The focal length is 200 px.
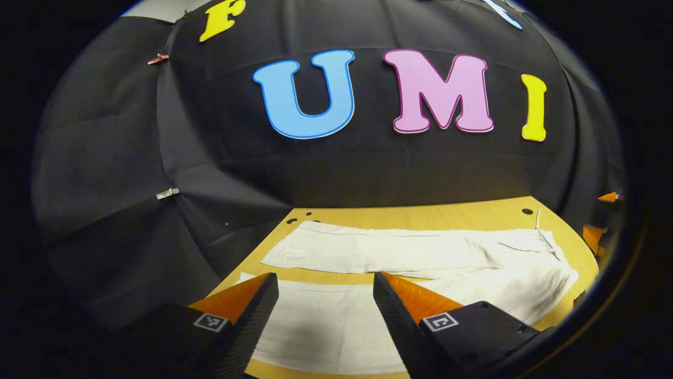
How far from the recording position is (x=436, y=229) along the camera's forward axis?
1.836ft

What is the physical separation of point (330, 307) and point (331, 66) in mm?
690

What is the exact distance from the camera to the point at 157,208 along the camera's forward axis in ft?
1.796

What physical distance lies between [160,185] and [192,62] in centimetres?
59.8

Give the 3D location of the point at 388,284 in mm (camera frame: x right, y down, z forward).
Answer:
(40, 81, 130)

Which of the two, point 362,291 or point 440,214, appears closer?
point 362,291

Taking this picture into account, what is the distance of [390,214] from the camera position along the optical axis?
0.708 m

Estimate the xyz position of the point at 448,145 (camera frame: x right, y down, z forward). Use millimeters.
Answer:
(357, -156, 543)

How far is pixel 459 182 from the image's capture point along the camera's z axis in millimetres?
612

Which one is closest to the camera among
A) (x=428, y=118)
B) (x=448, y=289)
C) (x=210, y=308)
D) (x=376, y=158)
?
(x=210, y=308)

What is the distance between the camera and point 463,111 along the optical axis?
468 millimetres

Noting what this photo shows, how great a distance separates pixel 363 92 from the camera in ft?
1.657

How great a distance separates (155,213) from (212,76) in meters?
0.645

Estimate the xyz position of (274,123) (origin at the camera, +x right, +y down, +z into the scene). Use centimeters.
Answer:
(-19.8, -24.4, 58.5)

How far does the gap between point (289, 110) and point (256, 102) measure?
0.424 ft

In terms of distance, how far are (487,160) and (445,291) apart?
20.18 inches

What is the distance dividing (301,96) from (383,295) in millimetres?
595

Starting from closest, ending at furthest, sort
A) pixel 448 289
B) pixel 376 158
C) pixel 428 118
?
pixel 448 289 < pixel 428 118 < pixel 376 158

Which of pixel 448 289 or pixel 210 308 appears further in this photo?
pixel 448 289

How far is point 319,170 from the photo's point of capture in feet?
2.231

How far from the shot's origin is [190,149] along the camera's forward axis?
2.096 ft

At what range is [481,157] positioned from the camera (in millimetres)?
538

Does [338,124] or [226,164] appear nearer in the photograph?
[338,124]
